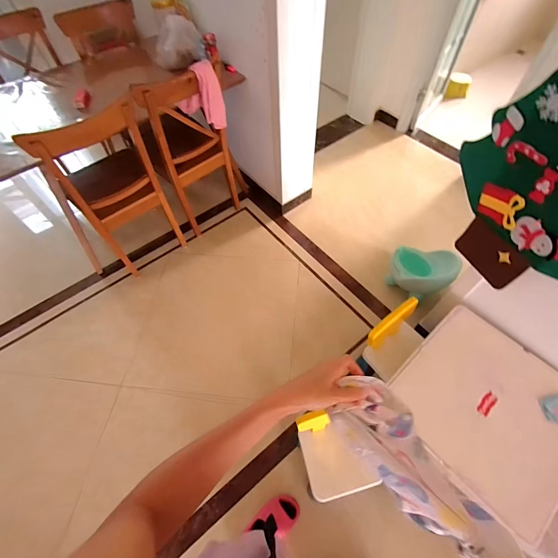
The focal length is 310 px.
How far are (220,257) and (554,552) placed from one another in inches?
72.20

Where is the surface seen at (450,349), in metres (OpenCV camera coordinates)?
(0.605, 0.248, 1.076)

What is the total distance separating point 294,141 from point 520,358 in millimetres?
1425

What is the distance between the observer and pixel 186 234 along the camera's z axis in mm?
1911

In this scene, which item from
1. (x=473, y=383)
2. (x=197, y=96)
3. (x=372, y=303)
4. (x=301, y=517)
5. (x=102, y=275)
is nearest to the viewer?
(x=473, y=383)

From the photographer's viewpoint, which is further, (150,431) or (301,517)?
(150,431)

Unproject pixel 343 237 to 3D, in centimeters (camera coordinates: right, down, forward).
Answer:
(44.1, -28.7, 209.9)

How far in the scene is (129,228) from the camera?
1.88m

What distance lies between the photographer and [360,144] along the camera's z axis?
2577 millimetres

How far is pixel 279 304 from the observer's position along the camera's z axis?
1.79 m

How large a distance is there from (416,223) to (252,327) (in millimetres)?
1299

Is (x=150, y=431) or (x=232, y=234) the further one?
(x=232, y=234)

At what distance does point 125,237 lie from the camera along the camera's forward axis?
187.4 centimetres

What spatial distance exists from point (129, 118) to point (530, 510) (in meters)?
1.85

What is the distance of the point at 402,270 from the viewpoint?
166.0 cm

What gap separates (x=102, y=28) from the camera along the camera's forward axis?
5.646ft

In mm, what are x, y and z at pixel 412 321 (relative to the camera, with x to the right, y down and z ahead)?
(748, 239, 1706)

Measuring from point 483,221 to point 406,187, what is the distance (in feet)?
4.62

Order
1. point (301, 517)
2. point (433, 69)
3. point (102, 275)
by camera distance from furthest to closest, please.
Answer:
point (433, 69) > point (102, 275) > point (301, 517)

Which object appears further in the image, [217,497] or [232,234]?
[232,234]

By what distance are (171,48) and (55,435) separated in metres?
2.07

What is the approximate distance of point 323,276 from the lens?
5.966 feet

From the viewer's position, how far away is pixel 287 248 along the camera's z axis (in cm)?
192.9
